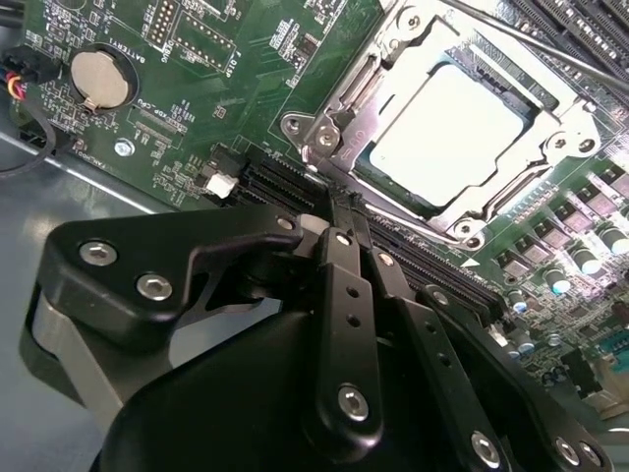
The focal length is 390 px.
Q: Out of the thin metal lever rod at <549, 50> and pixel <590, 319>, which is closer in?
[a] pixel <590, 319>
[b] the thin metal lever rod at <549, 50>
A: b
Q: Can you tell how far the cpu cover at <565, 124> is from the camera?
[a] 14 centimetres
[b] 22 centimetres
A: a
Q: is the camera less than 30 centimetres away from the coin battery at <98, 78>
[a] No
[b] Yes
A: b
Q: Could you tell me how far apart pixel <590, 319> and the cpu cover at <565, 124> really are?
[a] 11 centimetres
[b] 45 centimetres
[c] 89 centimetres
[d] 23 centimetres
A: a
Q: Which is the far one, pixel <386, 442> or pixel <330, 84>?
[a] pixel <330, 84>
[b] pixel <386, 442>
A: a
